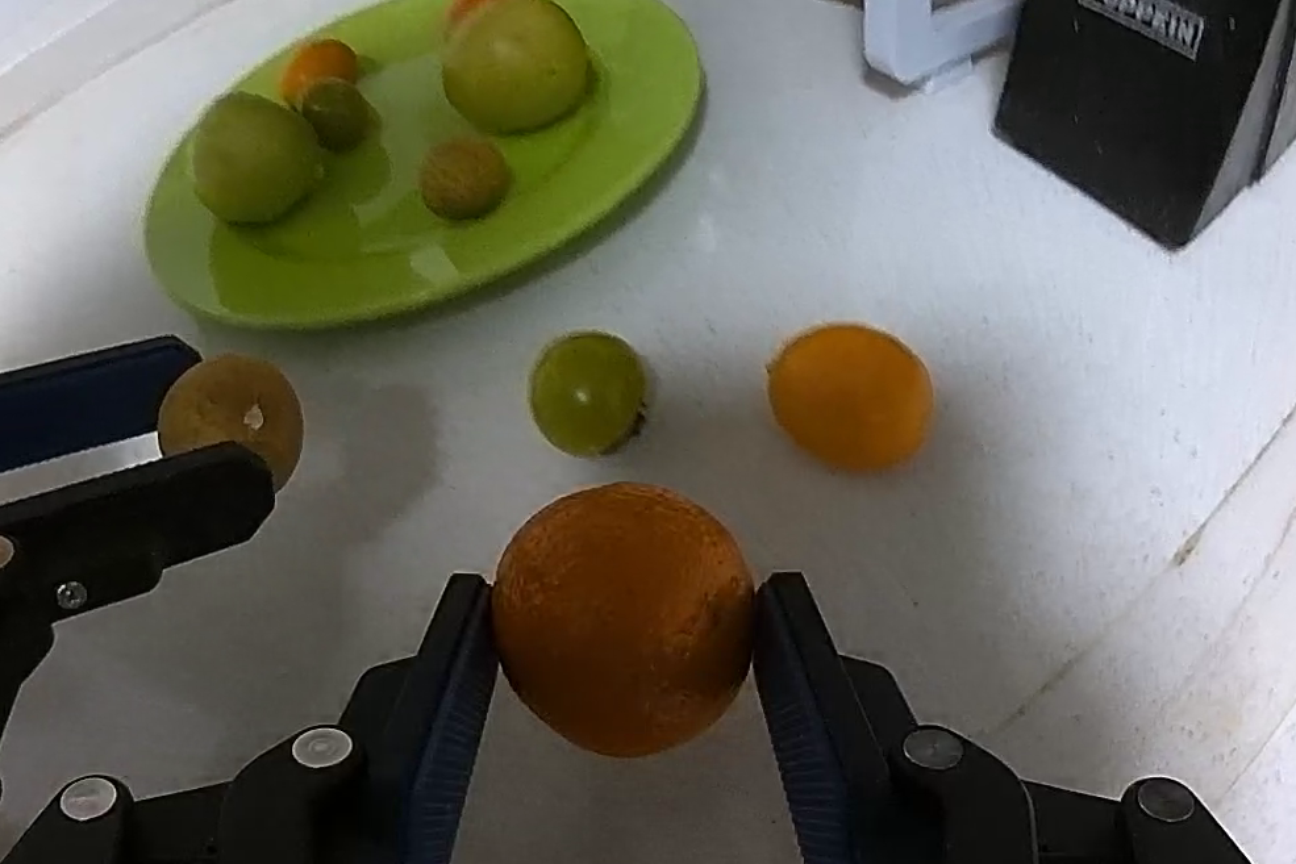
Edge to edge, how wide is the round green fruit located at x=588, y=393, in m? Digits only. 0.03
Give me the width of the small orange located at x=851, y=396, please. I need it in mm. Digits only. 38
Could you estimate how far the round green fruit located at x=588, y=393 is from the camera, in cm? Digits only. 18
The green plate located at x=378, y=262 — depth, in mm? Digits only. 241
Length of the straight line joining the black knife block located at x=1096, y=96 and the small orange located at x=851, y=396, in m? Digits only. 0.14
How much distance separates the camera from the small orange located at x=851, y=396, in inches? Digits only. 7
